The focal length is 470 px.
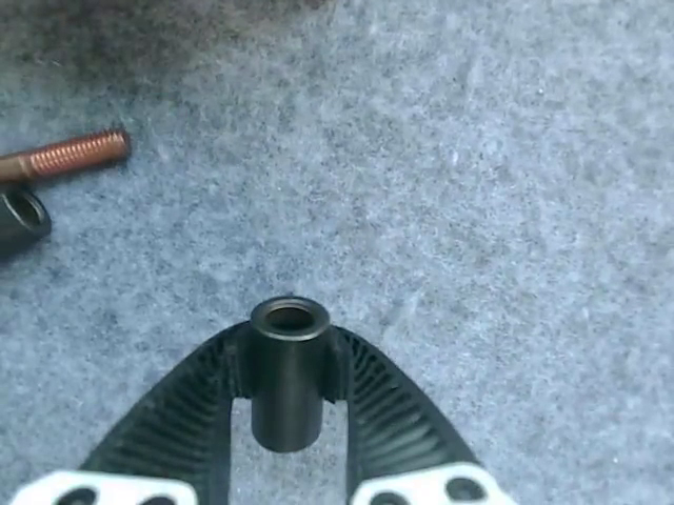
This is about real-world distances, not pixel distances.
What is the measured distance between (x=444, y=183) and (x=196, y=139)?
0.081m

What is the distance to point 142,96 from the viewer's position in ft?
0.511

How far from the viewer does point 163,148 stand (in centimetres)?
15.5

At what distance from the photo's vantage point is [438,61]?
146 mm

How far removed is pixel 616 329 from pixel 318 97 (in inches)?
4.63

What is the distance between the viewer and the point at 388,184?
0.495 feet

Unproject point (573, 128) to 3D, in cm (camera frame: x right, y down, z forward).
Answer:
(7.0, -3.8, 14.5)

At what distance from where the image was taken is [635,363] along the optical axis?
0.479 ft

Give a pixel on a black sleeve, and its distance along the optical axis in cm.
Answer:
[288, 385], 11.4 cm

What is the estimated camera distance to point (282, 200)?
152 mm

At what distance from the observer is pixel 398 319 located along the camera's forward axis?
14.9cm

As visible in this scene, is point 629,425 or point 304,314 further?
point 629,425

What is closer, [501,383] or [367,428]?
[367,428]

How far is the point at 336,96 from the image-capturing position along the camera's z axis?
0.497ft

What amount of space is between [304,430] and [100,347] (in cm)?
7.6

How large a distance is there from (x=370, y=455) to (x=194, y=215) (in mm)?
97

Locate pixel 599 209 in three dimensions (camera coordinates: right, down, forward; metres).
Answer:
(0.078, -0.013, 0.147)

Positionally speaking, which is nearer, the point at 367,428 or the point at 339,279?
the point at 367,428
